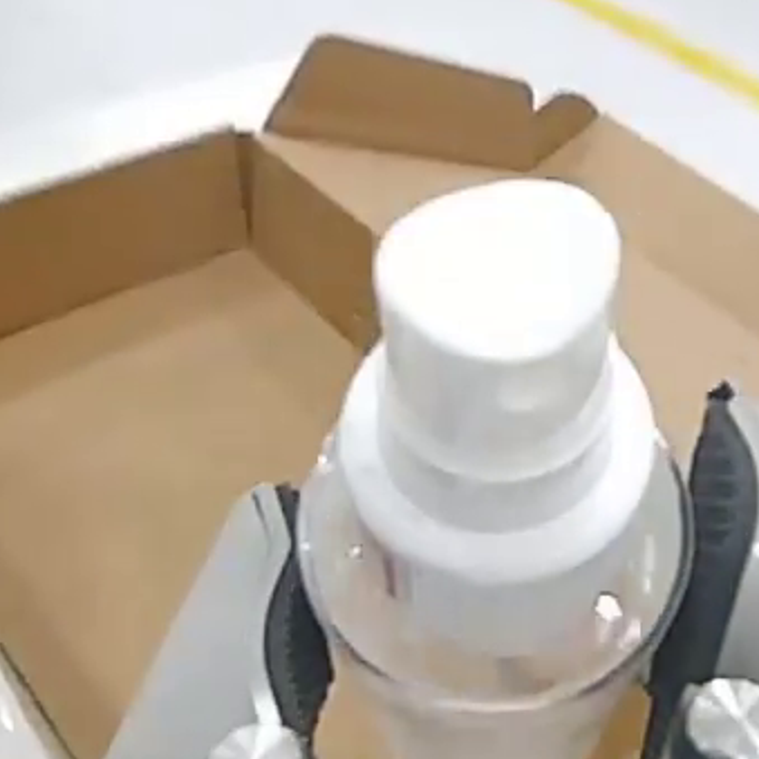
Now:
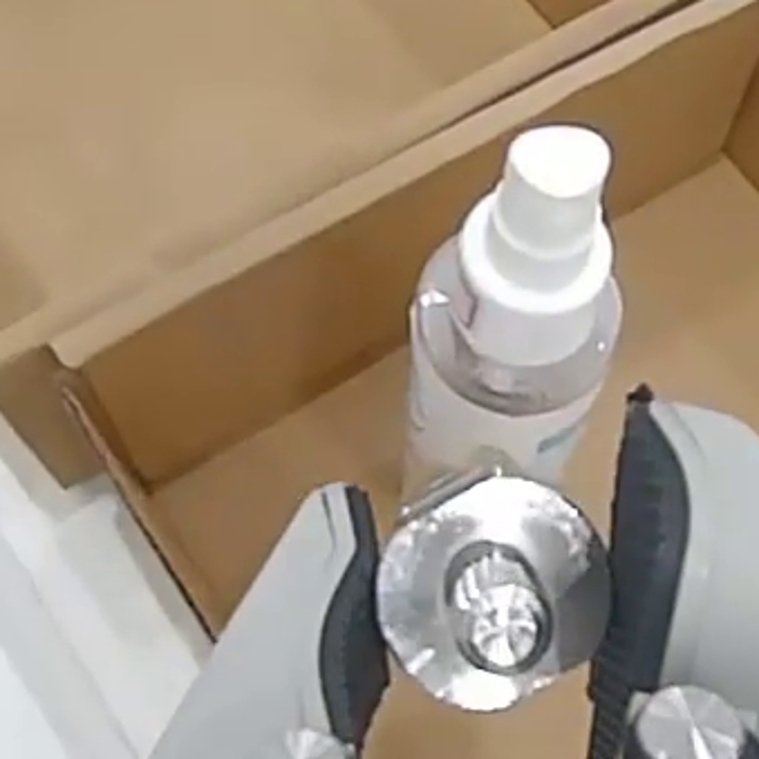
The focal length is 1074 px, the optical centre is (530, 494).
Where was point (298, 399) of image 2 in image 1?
out of view
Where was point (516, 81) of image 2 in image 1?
hidden
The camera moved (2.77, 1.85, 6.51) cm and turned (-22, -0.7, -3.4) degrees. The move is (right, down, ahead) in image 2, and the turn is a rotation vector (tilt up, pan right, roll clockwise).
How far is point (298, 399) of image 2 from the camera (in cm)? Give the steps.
Match in image 1: out of view, so can't triangulate
Estimated depth ≈ 28.5 cm
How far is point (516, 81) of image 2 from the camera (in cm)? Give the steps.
Match in image 1: hidden, so can't triangulate
Estimated depth ≈ 25.3 cm
